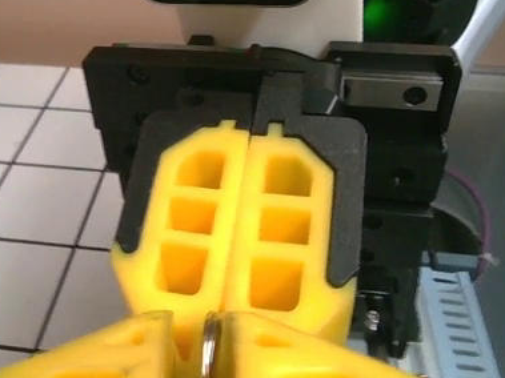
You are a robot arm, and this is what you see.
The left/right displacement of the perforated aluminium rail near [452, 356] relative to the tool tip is 0.187m to the right.
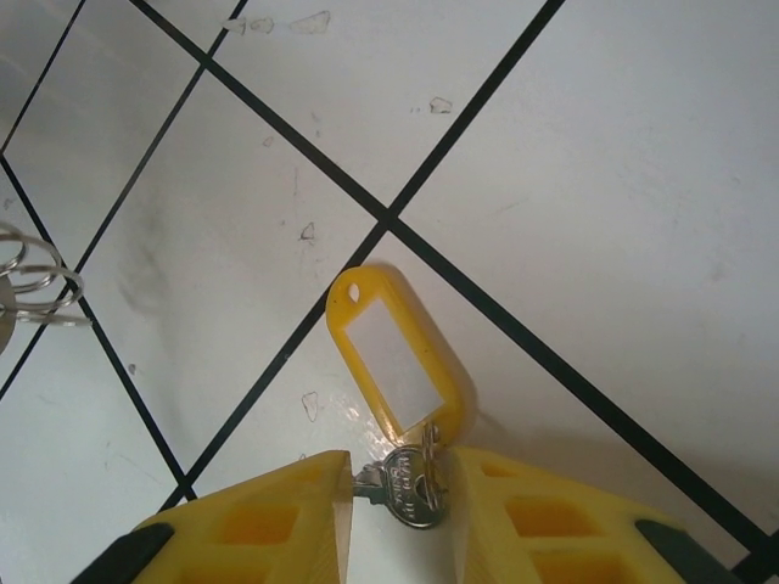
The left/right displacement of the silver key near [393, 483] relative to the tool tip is 0.001m to the left.
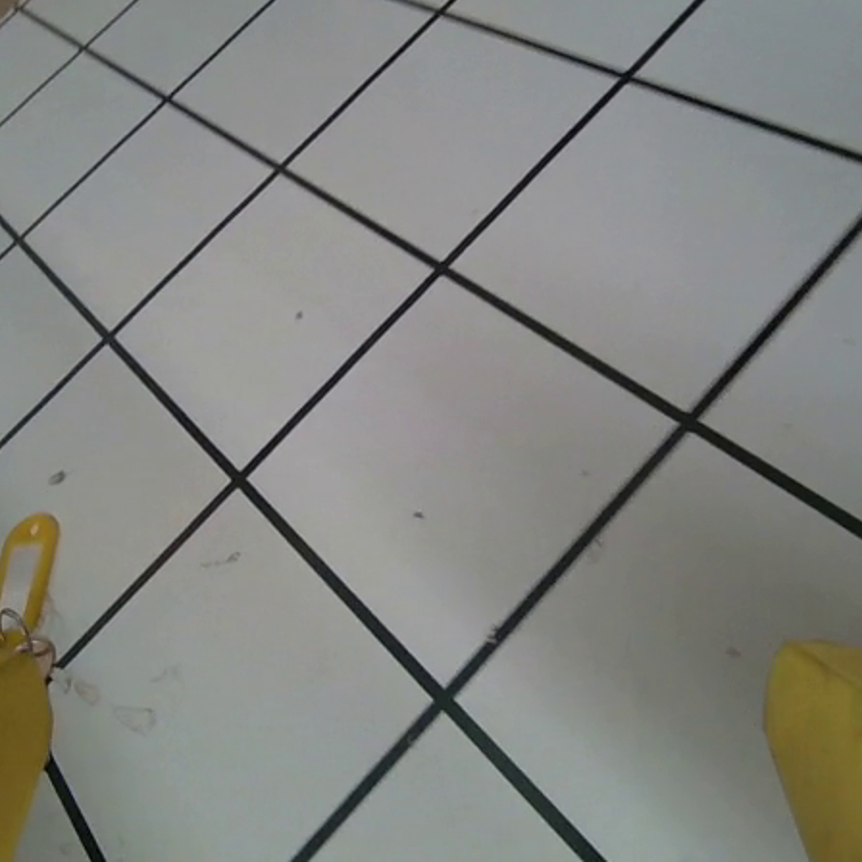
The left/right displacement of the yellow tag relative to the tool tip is 0.130m to the left.
